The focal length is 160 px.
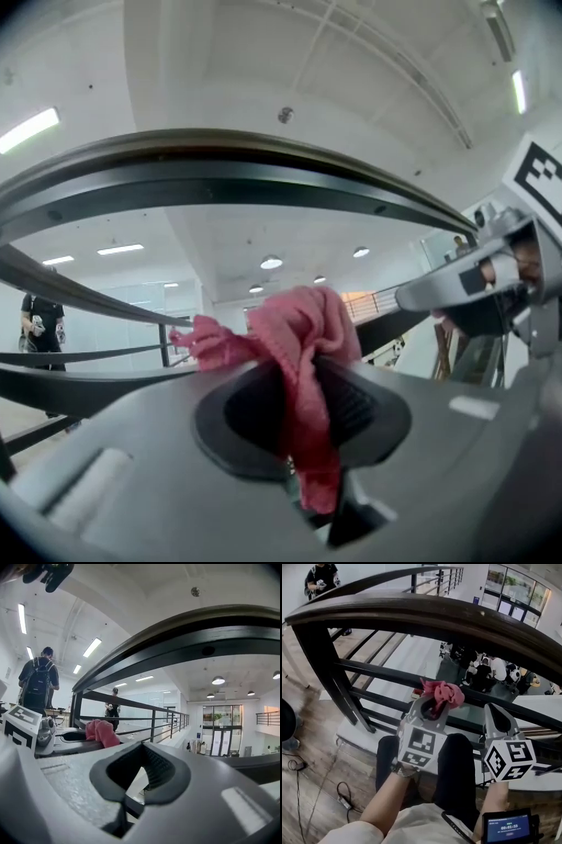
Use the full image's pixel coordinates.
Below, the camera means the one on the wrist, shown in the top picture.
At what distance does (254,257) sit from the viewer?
469.4cm

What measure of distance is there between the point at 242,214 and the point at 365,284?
531.1 centimetres

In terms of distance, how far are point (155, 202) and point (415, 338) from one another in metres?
3.122

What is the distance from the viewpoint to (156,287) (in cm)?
383.6

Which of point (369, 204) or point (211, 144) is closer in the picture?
point (211, 144)

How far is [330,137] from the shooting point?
1.828 metres

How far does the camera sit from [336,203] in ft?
0.657

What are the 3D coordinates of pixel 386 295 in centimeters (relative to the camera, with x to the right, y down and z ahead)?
(373.3, 51.8, 518.9)

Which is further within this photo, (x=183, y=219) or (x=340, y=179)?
(x=183, y=219)

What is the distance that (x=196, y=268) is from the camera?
9.899 ft

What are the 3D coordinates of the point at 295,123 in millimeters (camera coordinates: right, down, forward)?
(143, -2005, 1594)

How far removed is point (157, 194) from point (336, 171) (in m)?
0.197

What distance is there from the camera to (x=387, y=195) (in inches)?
8.00

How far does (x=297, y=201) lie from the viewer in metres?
0.186

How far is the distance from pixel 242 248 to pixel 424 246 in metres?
5.997

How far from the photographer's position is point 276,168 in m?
0.146

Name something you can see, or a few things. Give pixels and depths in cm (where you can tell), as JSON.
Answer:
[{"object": "cloth", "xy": [303, 363]}, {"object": "handrail", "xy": [214, 166], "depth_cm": 12.7}]
